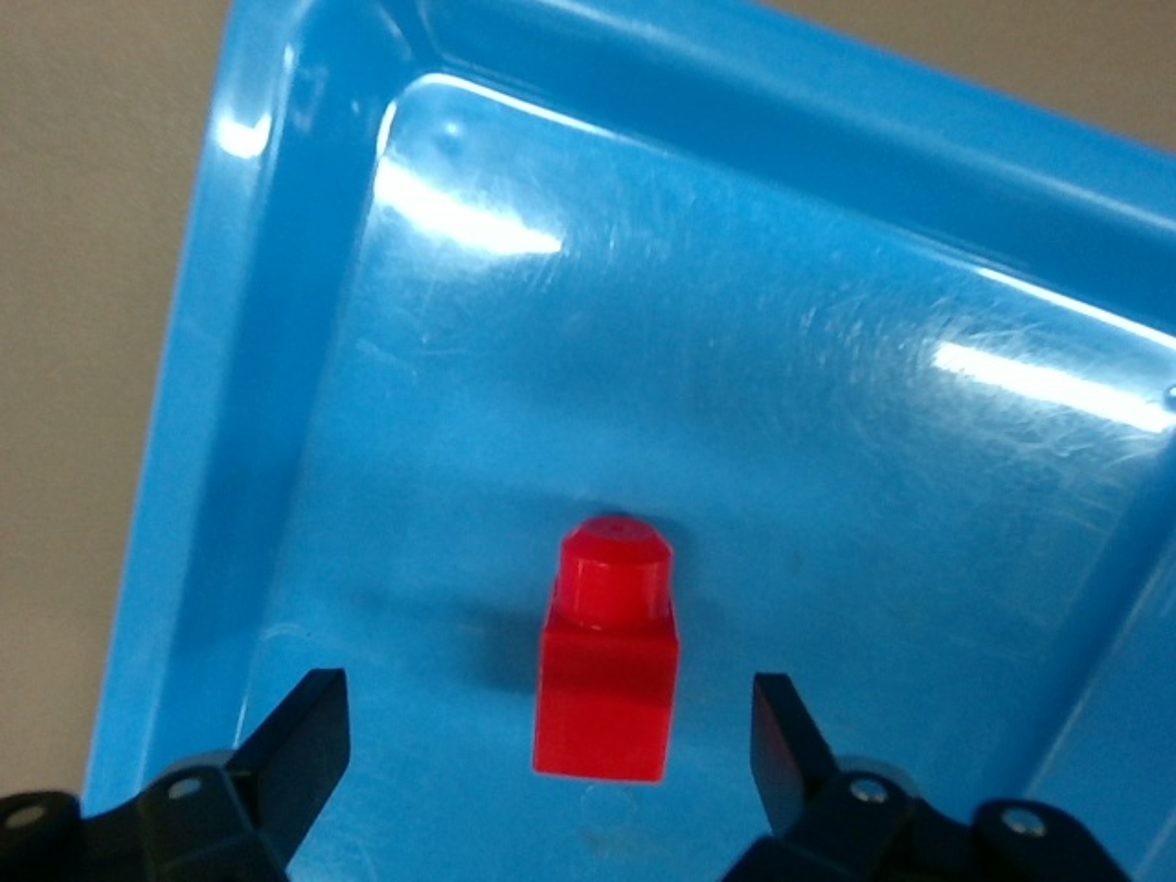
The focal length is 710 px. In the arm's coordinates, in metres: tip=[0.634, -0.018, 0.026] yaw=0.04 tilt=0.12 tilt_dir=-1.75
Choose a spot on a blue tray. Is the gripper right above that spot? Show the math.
Blue tray: pixel (735, 331)
Going straight down, the gripper lands at: (549, 718)
Offset right in the image ~ 0.045 m
Offset up in the image ~ 0.086 m
Image right, in the arm's axes = (cos(yaw), sin(yaw)) = (cos(0.04), sin(0.04)) = (0.999, 0.040)
Image up, in the arm's axes = (-sin(yaw), cos(yaw)) = (-0.040, 0.999)
Move = offset right * image right + offset up * image up = 0.045 * (0.999, 0.040) + 0.086 * (-0.040, 0.999) = (0.042, 0.088) m
Goal = tip + move = (0.634, -0.018) + (0.042, 0.088) = (0.676, 0.070) m
Distance to move = sqrt(0.042**2 + 0.088**2) = 0.098 m
Lined up (within 0.02 m)? 0.098 >= 0.02, so no
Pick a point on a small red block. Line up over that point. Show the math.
Small red block: pixel (607, 662)
Going straight down, the gripper lands at: (549, 718)
Offset right in the image ~ 0.015 m
Offset up in the image ~ 0.014 m
Image right, in the arm's axes = (cos(yaw), sin(yaw)) = (cos(0.04), sin(0.04)) = (0.999, 0.040)
Image up, in the arm's axes = (-sin(yaw), cos(yaw)) = (-0.040, 0.999)
Move = offset right * image right + offset up * image up = 0.015 * (0.999, 0.040) + 0.014 * (-0.040, 0.999) = (0.014, 0.015) m
Goal = tip + move = (0.634, -0.018) + (0.014, 0.015) = (0.648, -0.003) m
Distance to move = sqrt(0.014**2 + 0.015**2) = 0.021 m
Lined up before moving (within 0.02 m)? 0.021 >= 0.02, so no
